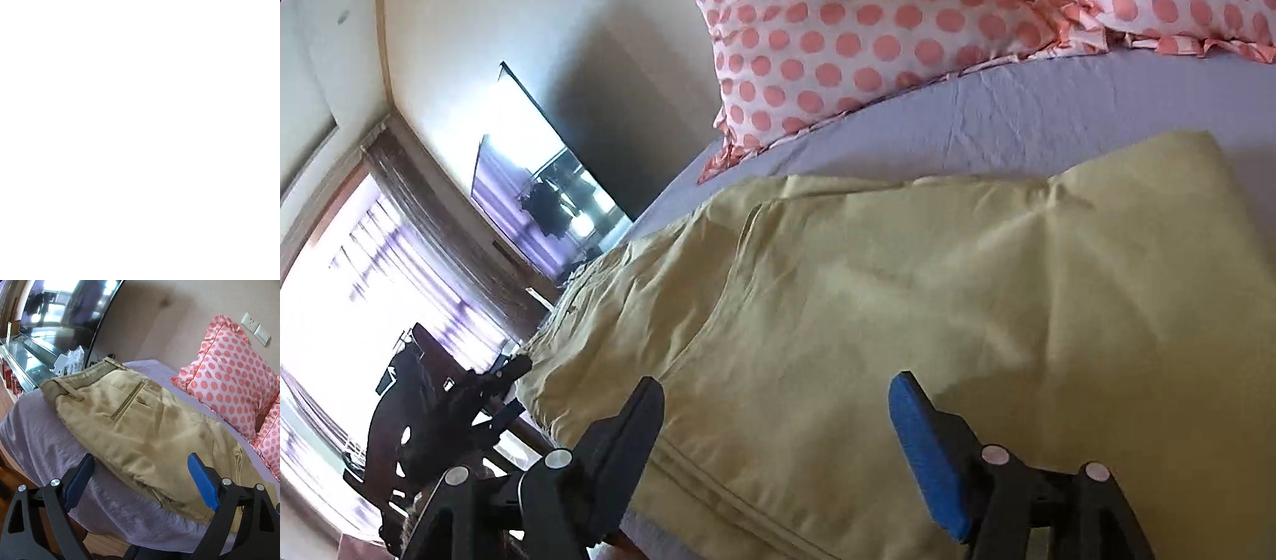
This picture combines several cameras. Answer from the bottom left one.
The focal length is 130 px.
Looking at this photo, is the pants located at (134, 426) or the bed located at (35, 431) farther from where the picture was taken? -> the pants
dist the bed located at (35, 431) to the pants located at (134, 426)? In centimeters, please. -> about 11.7 cm
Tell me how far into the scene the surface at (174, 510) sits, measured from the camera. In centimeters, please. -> about 11.1 cm
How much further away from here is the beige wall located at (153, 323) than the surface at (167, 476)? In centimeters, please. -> about 41.9 cm
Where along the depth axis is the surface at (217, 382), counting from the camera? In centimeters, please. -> about 40.2 cm
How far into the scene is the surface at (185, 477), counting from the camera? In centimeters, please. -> about 13.1 cm
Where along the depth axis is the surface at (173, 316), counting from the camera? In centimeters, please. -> about 49.5 cm
